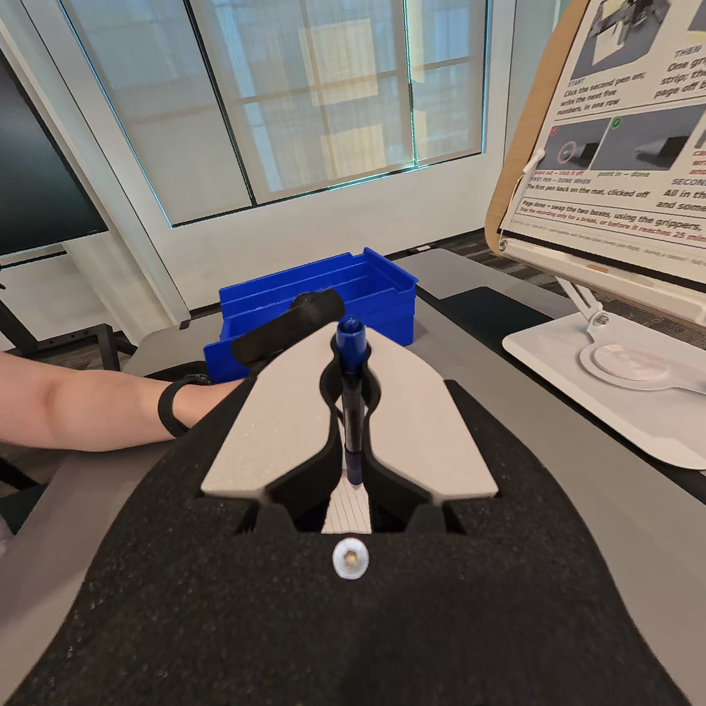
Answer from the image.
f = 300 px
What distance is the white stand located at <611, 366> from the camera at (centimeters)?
32.3

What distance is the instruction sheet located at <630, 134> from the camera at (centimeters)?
22.5

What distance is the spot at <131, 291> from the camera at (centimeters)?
234.0

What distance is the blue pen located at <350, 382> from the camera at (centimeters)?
11.7

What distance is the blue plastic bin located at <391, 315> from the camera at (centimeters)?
40.5

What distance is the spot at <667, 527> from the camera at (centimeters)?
20.7

